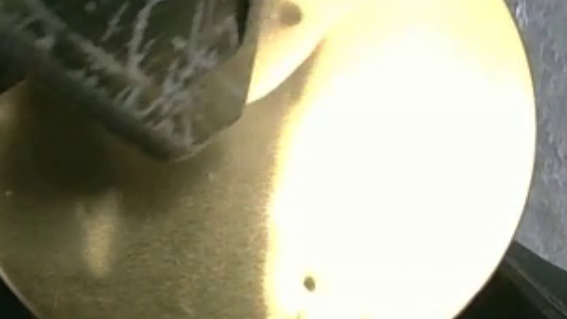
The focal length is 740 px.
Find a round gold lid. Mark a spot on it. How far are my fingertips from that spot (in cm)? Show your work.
Where the fingertips would meet: pixel (243, 224), depth ≈ 14.9 cm
Round gold lid: pixel (263, 271), depth ≈ 9.5 cm
Ahead = object depth − fingertip depth = 9.5 − 14.9 = -5.4 cm
Right of the fingertips ≈ 0.3 cm
Down from the fingertips ≈ -0.1 cm
Straight-line distance = √(ahead² + right² + down²) = √((-5.4)² + 0.3² + (-0.1)²) = 5.4 cm
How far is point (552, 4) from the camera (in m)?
0.185
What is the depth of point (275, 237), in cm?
9.6
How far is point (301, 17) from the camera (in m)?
0.104
